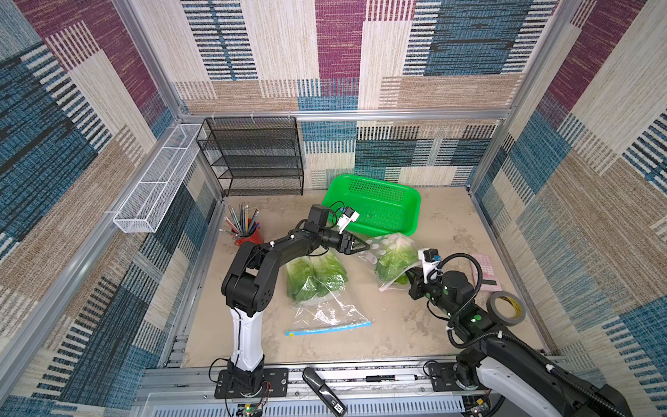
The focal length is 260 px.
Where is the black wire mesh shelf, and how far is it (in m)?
(248, 156), 1.114 m
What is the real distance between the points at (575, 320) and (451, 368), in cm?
37.2
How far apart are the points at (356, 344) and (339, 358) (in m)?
0.06
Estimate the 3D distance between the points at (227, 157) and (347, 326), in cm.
81.8
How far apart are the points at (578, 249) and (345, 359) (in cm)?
72.8
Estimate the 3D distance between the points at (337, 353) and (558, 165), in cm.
86.2
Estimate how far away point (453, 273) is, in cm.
64.9
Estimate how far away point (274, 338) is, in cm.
83.0
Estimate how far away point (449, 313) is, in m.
0.66
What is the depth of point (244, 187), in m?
1.24
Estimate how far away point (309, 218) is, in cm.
80.4
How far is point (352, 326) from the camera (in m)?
0.81
